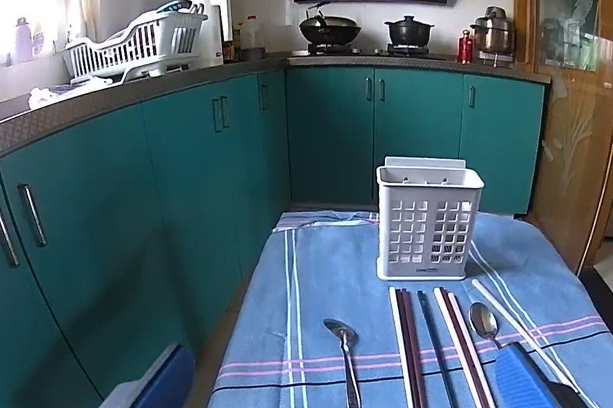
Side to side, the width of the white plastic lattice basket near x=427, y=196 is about five inches.
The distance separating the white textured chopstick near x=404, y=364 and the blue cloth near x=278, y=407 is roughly six inches.
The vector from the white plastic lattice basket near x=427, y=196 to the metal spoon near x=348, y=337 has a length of eight inches.
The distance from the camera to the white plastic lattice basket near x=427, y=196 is nineteen inches.
